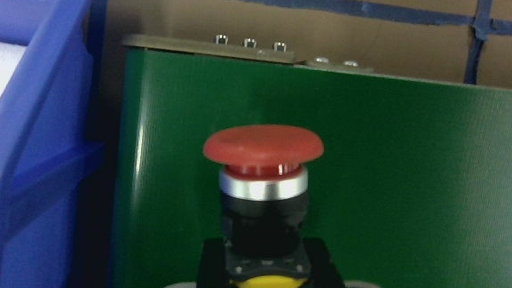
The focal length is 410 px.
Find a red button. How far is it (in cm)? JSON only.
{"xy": [252, 151], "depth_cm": 13.7}
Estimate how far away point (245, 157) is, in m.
0.136
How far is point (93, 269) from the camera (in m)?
0.260
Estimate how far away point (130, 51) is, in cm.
18.8
